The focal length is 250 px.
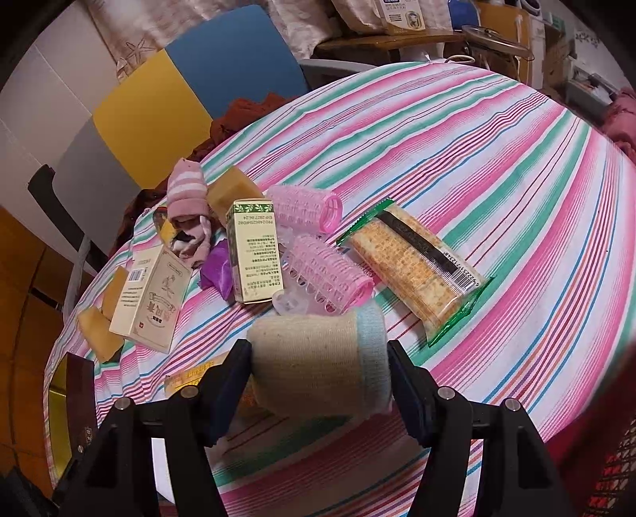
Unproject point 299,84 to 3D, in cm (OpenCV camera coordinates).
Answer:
(-6.2, -70.3, 68.2)

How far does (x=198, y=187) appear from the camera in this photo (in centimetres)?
21.4

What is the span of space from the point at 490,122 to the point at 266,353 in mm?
362

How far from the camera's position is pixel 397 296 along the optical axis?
0.149 m

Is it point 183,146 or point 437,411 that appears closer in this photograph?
point 437,411

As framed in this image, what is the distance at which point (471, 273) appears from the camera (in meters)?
0.127

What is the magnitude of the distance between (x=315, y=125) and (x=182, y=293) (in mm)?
281

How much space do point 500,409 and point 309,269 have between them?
0.135 m

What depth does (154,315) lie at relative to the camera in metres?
0.188

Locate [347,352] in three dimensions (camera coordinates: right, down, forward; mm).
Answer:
(13, 31, 100)

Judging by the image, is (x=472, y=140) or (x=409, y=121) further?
(x=409, y=121)

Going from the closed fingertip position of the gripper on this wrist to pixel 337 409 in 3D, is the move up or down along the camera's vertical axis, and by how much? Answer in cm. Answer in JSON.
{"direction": "down", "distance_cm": 2.4}

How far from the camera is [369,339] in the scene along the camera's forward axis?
0.337 ft

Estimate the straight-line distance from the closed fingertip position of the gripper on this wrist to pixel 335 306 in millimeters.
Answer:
27

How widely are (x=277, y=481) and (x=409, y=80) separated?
0.556m

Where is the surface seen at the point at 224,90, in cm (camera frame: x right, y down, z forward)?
(-31.4, -64.0, 61.0)

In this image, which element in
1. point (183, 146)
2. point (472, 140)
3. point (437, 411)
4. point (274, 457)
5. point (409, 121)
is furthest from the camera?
point (183, 146)

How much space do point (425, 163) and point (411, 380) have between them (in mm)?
211

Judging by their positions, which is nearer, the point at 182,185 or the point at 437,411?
the point at 437,411

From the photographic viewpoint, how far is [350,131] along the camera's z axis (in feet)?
0.892

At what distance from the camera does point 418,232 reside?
0.154 metres

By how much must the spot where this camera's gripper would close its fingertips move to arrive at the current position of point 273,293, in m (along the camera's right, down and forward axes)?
(-0.031, -0.026, 0.036)

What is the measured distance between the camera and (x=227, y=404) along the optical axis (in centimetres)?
7.8

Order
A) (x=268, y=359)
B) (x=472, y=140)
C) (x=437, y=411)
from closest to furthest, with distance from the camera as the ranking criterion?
(x=437, y=411) < (x=268, y=359) < (x=472, y=140)

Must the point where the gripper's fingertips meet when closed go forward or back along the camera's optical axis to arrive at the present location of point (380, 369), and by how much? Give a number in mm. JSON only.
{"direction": "back", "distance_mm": 32}

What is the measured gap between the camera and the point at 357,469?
11.0cm

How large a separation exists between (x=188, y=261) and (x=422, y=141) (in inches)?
11.45
